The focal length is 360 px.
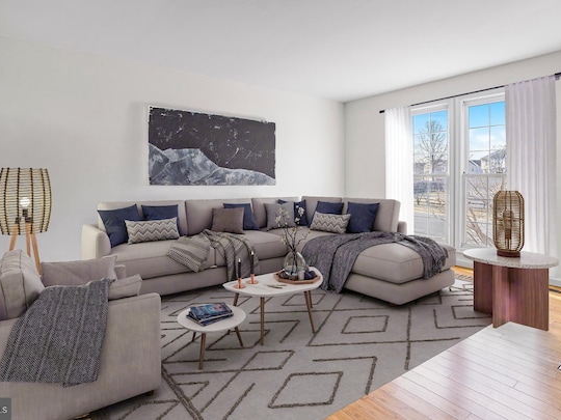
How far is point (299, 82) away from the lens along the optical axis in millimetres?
5262

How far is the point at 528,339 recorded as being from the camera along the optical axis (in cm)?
261

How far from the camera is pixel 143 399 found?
188cm

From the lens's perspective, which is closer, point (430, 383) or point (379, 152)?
point (430, 383)

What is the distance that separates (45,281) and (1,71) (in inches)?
109

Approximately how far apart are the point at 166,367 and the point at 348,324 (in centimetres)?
143

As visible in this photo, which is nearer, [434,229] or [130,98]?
[130,98]

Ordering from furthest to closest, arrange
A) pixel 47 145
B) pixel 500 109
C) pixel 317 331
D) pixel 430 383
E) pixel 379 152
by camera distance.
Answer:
pixel 379 152
pixel 500 109
pixel 47 145
pixel 317 331
pixel 430 383

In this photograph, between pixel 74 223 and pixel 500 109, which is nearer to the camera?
pixel 74 223

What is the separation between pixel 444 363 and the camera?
7.45ft

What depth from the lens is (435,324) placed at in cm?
289

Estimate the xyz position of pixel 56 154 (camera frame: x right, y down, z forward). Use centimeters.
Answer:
(-244, -61, 387)

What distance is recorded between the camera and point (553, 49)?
13.1 ft

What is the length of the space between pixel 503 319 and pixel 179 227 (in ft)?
10.9

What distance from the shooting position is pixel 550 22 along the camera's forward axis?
3324mm

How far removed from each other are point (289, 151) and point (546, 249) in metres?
3.67

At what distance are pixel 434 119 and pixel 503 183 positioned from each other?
1381mm

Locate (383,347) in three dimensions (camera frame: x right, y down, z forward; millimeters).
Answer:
(711, 951, 2482)

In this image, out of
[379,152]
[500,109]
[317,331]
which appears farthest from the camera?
[379,152]

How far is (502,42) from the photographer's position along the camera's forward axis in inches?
149

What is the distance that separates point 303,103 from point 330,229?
2.56 m

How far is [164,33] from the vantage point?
3.50 meters

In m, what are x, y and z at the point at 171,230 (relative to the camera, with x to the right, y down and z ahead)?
(-1.20, 0.23, 3.95)
